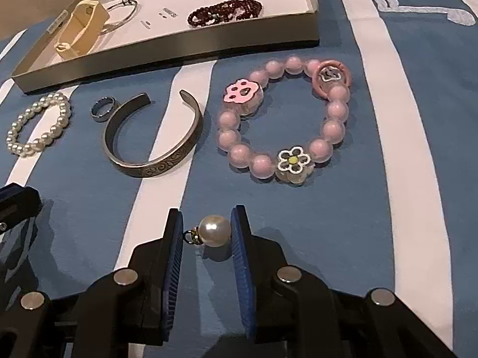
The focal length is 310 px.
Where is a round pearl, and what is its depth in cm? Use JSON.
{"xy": [214, 229], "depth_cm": 12.1}
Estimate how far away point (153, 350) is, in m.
0.113
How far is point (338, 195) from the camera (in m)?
0.135
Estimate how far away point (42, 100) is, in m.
0.257
